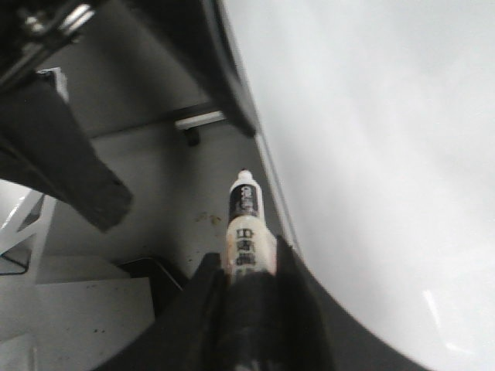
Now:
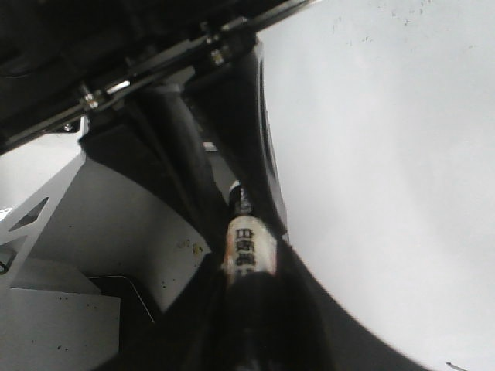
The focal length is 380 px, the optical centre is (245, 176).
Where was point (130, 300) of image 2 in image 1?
[158, 278]
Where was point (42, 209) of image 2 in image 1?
[42, 206]
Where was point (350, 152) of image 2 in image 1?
[324, 94]
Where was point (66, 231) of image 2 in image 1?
[88, 225]
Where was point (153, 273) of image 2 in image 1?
[177, 250]
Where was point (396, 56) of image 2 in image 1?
out of view
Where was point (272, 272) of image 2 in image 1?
on the gripper
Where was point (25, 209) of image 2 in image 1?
[27, 209]
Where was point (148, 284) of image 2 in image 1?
[175, 260]
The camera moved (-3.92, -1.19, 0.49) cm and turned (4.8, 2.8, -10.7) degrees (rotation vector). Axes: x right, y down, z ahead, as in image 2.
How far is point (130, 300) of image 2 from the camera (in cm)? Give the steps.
In image 1: (158, 278)
Lens distortion: small
Corrected for the turn = (158, 278) rotated by (-4.8, -2.8, 10.7) degrees = (115, 294)
Parallax in x = 115 − 130 = -15 px
Pixels from centre = 115 − 245 = -130 px
Depth = (focal length × move right − pixels from centre × move ahead) / parallax = (380 × (-3.92) − (-130) × 0.49) / (-15) = (-1489.6 − (-63.7)) / (-15) = -1425.9 / (-15) = 95.1 cm
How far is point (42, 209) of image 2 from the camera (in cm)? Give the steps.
In image 1: (42, 206)
Lens distortion: small
Corrected for the turn = (42, 206) rotated by (-4.8, -2.8, 10.7) degrees = (11, 198)
Parallax in x = 11 − 42 = -31 px
Pixels from centre = 11 − 245 = -234 px
Depth = (focal length × move right − pixels from centre × move ahead) / parallax = (380 × (-3.92) − (-234) × 0.49) / (-31) = (-1489.6 − (-114.66)) / (-31) = -1374.94 / (-31) = 44.4 cm
